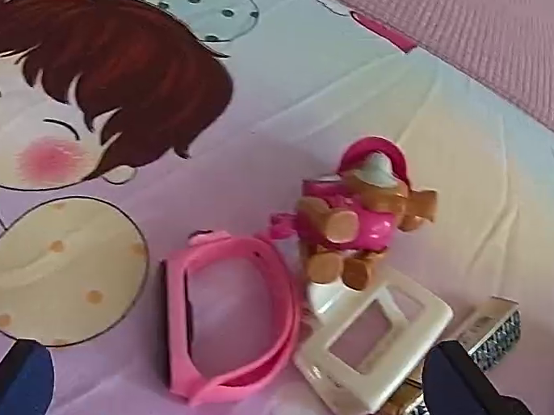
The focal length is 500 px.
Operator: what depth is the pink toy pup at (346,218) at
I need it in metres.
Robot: 0.152 m
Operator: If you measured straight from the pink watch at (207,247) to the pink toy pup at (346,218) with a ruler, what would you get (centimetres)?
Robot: 5.3 cm
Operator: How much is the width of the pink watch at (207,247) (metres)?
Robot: 0.048 m
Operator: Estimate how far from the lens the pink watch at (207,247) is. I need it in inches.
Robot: 7.0 in
